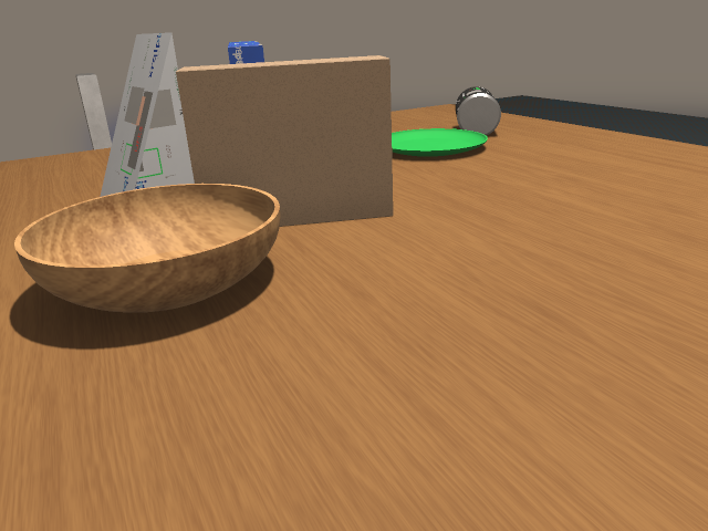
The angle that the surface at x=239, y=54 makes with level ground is 90 degrees.
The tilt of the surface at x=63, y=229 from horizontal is 75 degrees.
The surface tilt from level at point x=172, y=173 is 90 degrees.
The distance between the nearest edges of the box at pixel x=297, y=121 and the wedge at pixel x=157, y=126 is 0.070 meters.
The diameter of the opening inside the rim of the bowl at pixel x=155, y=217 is 0.195 meters.
